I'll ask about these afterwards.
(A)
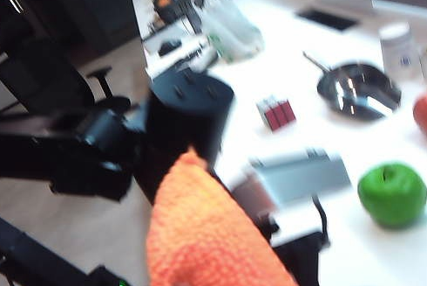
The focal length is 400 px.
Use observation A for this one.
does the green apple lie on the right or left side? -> Right.
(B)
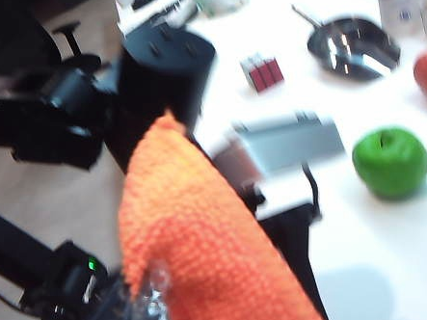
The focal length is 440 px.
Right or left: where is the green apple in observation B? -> Right.
